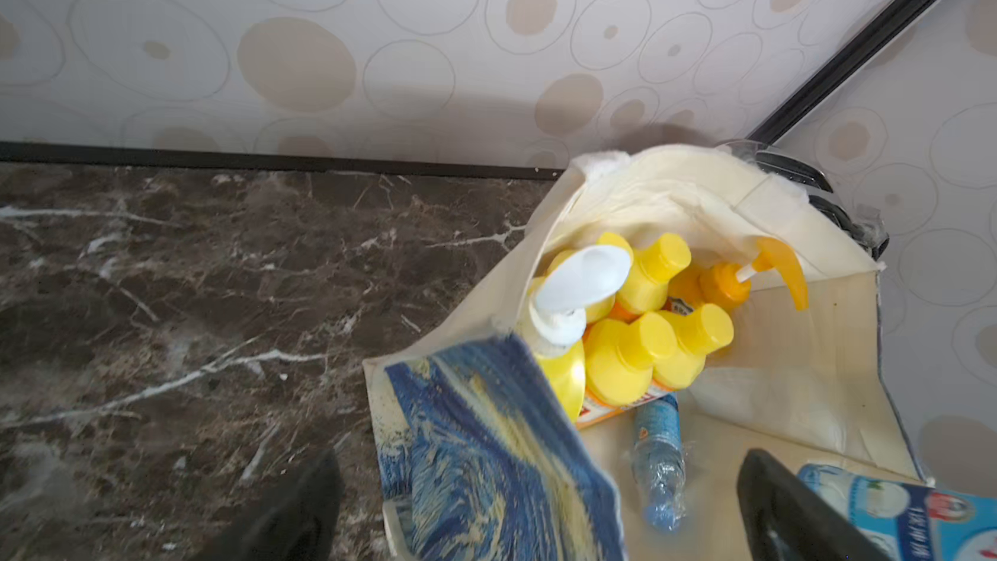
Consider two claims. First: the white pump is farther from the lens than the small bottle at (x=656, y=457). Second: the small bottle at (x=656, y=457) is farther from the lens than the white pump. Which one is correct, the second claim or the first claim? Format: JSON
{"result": "the second claim"}
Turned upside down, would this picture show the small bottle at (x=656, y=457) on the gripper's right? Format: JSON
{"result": "no"}
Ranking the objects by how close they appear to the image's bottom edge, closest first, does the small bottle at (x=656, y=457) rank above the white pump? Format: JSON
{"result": "yes"}
